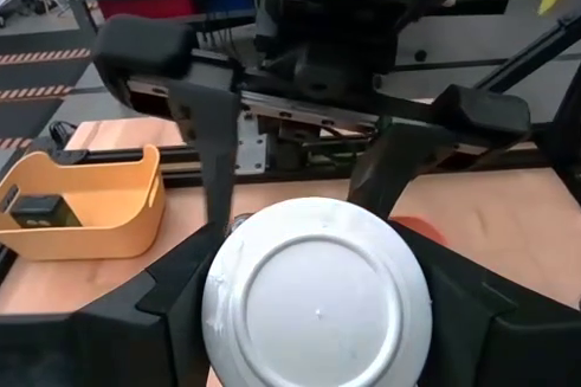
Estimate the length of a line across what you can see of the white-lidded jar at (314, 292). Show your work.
Physical size ~ 4.6 cm
Edge pixels: (204, 292), (428, 292)
Apparent size = 428 - 204 = 224 px
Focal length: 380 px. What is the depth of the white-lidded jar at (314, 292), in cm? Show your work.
Distance from the camera = focal length * physical size / apparent size = 380 * 4.6 / 224 = 7.8 cm
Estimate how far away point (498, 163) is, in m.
0.52
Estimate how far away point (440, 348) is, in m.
0.08
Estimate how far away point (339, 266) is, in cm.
7.6
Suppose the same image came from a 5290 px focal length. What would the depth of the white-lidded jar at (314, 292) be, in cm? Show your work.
Distance from the camera = focal length * physical size / apparent size = 5290 * 4.6 / 224 = 108.6 cm
